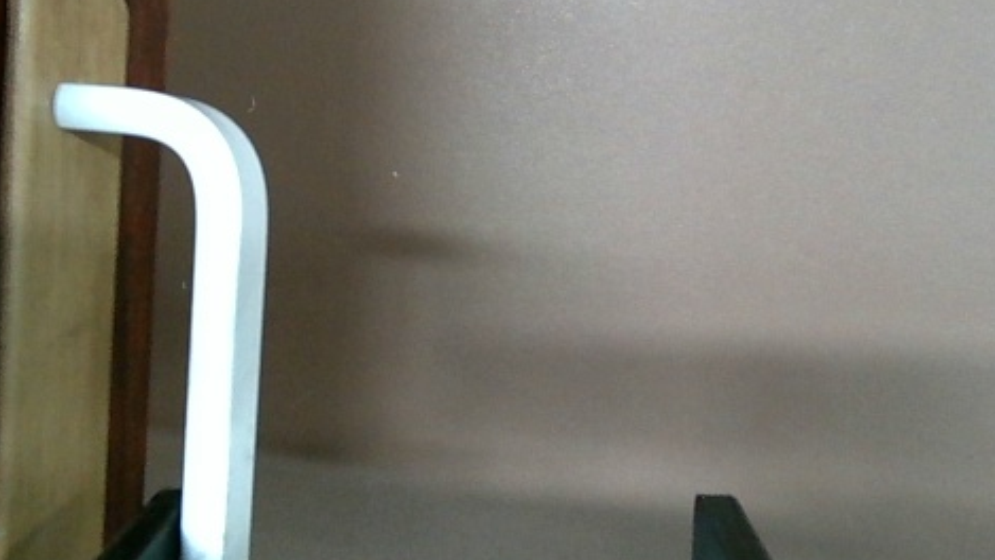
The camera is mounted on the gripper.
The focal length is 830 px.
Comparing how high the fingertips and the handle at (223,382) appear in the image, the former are lower.
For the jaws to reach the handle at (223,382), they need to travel 3.4 centimetres left, 3.7 centimetres up and 3.2 centimetres back.
